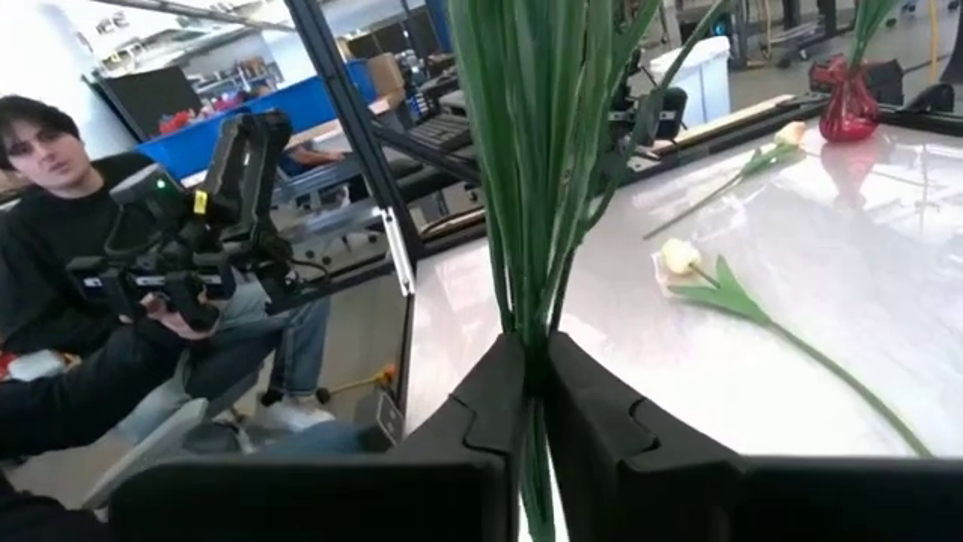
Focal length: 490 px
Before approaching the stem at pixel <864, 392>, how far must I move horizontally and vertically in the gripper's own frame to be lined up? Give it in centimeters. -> You'd move 25.9 centimeters to the right and 14.7 centimeters down.
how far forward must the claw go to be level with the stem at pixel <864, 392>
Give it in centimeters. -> The stem at pixel <864, 392> is 19.9 centimeters ahead.
